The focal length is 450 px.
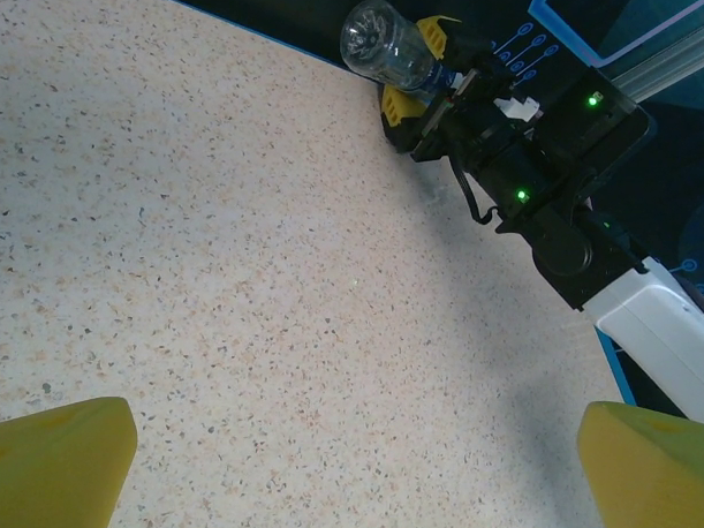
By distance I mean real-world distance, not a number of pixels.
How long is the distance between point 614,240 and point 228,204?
0.278 metres

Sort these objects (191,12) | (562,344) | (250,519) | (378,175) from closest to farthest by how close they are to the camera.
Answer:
(250,519), (191,12), (378,175), (562,344)

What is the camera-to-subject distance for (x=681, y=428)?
0.077 metres

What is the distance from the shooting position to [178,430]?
0.223 m

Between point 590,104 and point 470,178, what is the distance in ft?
0.747

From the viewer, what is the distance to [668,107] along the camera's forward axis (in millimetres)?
637

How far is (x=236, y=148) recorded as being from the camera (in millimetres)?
317

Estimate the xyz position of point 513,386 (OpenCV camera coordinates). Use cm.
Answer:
(16.0, 12.2, 44.7)

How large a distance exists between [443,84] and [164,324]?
1.101 ft

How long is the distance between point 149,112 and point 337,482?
257 millimetres

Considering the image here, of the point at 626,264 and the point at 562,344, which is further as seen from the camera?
the point at 562,344

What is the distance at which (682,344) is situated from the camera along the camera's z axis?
12.22 inches

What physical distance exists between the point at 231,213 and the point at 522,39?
0.424 m

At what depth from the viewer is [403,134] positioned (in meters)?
0.429

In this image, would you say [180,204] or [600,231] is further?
[600,231]

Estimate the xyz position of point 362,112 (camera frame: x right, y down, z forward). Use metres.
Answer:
(0.010, -0.151, 0.446)

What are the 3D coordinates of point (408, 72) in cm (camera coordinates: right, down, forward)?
(5.2, -17.9, 41.4)

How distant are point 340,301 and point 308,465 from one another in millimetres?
114

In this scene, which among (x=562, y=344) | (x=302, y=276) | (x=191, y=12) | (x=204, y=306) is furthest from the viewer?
(x=562, y=344)

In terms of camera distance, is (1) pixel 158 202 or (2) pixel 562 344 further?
(2) pixel 562 344

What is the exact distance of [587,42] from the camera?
55.4cm

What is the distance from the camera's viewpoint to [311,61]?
417 mm

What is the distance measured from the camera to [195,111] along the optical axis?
0.304 m
